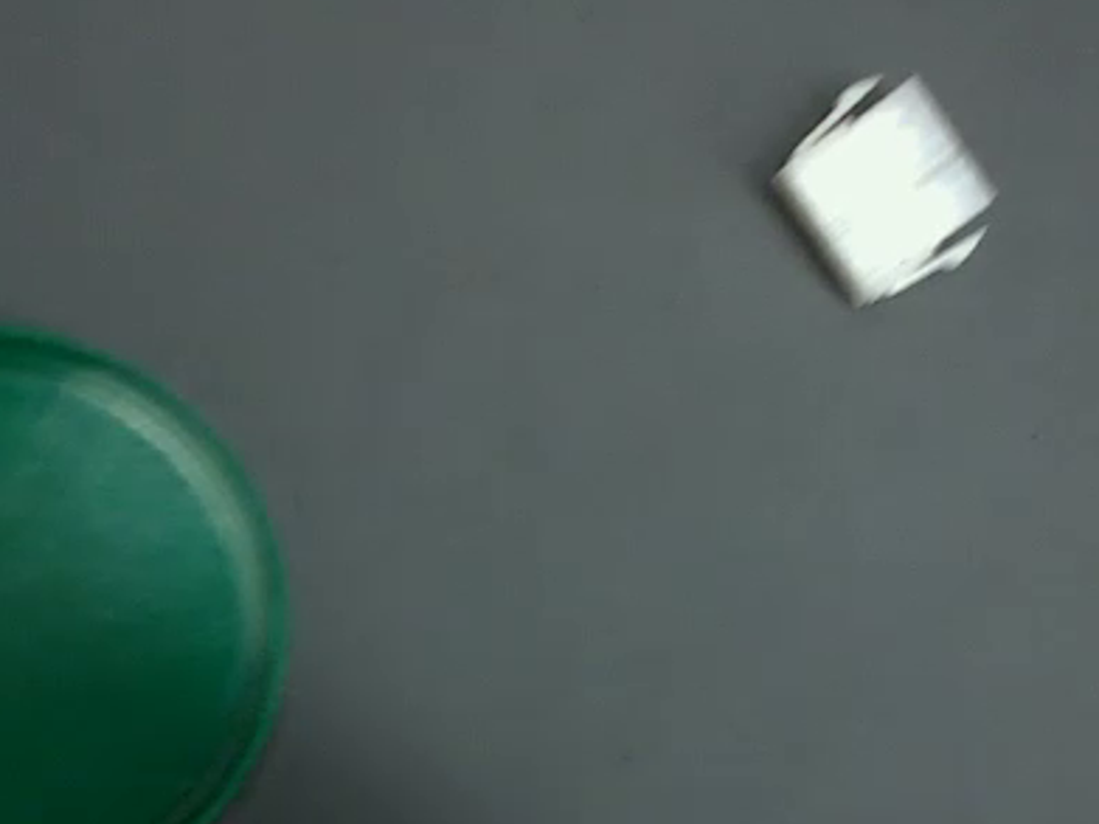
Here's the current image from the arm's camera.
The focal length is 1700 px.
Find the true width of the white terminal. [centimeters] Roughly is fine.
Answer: 3
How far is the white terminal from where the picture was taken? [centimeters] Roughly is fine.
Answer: 26
